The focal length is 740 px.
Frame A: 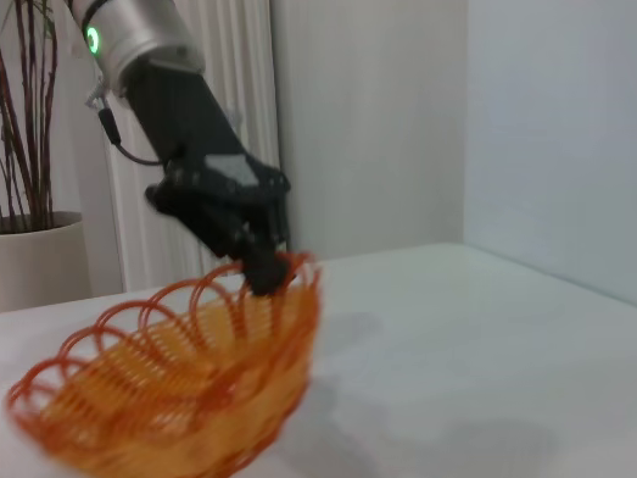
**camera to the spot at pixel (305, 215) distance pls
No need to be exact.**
1.8 m

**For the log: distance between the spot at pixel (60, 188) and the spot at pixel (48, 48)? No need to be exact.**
0.4 m

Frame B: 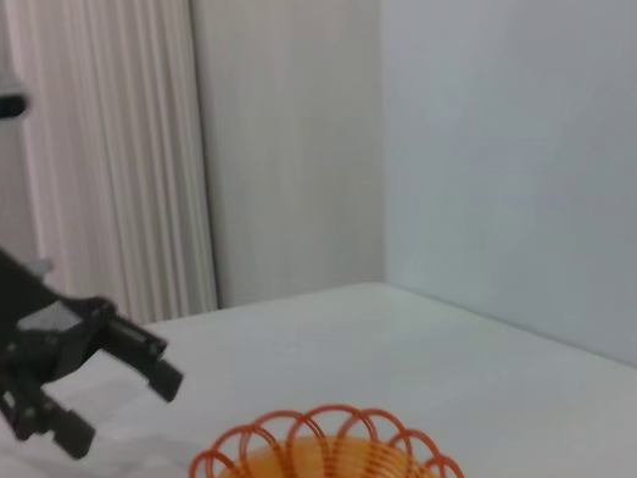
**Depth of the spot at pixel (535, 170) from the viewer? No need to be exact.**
0.6 m

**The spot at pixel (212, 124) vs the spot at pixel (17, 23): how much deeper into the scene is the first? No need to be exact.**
0.3 m

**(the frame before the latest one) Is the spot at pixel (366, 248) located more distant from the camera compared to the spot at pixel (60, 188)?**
no

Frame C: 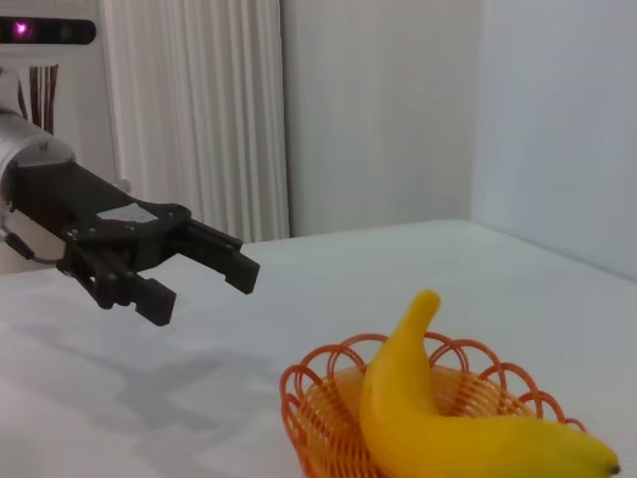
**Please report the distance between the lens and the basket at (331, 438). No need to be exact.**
0.4 m

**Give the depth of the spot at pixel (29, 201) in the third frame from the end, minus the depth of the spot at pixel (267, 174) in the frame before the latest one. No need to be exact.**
0.4 m

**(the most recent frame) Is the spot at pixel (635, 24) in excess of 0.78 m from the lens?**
no

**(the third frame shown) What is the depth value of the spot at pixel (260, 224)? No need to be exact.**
1.9 m

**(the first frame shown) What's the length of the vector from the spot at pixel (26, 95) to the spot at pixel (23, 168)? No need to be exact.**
0.2 m

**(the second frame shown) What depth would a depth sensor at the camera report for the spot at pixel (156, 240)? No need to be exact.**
1.8 m

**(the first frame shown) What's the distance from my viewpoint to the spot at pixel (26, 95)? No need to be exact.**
1.9 m

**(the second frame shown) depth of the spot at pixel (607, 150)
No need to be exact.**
0.6 m

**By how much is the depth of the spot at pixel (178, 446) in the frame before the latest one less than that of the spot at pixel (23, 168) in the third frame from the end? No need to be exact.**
1.5 m

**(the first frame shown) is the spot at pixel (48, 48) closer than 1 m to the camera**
no

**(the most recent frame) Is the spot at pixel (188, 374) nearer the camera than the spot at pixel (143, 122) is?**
yes

